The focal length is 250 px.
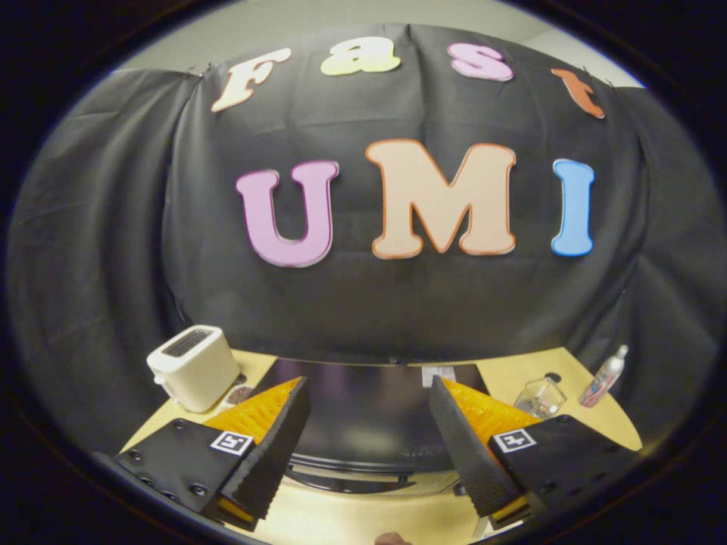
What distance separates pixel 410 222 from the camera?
0.569 m

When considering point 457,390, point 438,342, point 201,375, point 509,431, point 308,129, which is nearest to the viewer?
point 509,431

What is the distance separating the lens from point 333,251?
2.036 ft

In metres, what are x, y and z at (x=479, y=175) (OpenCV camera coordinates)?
(0.274, -0.272, 0.507)

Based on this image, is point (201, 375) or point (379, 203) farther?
point (379, 203)

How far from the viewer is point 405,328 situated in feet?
2.148

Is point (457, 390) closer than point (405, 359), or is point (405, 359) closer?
point (457, 390)

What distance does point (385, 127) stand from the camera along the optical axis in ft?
1.658

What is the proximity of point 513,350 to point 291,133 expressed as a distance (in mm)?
952

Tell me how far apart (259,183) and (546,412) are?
0.906 meters

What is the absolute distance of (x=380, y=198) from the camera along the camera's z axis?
56.4cm

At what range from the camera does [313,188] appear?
579mm

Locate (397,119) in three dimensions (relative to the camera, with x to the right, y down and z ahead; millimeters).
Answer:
(77, -430, 494)

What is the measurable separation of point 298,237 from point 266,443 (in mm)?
601

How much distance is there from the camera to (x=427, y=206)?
551 millimetres

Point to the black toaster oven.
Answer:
(366,423)

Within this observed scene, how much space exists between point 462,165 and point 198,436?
0.650 metres

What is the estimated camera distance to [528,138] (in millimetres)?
448
